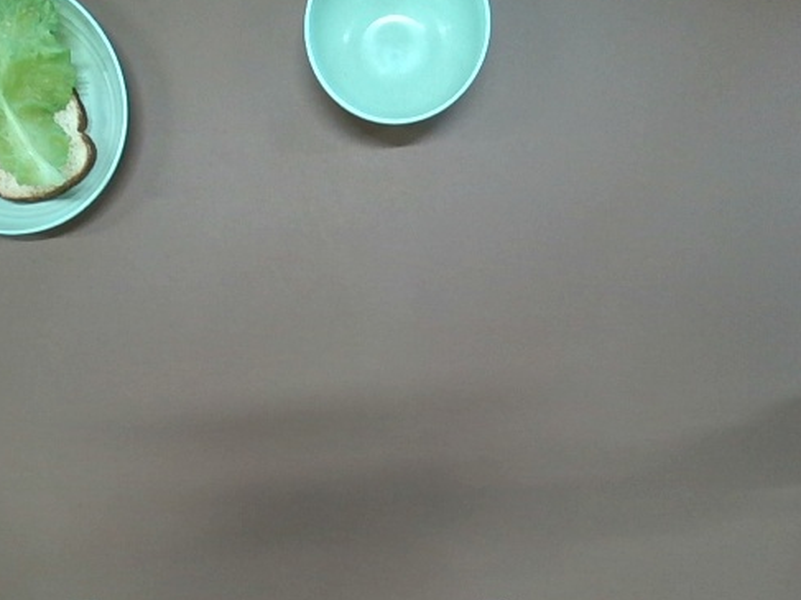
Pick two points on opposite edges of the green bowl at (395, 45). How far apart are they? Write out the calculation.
Physical size ≈ 13.3 cm
Opposite edges: (306, 50), (487, 50)
Size in pixels = 487 − 306 = 181 px
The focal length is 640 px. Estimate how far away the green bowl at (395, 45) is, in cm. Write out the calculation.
Distance from the camera = focal length × physical size ÷ size in pixels = 640 × 13.3 ÷ 181 = 47.0 cm
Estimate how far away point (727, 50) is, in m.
0.51
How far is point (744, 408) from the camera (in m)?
0.56
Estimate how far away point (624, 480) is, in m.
0.57
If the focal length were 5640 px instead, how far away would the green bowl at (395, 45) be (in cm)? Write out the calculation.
Distance from the camera = focal length × physical size ÷ size in pixels = 5640 × 13.3 ÷ 181 = 414.4 cm
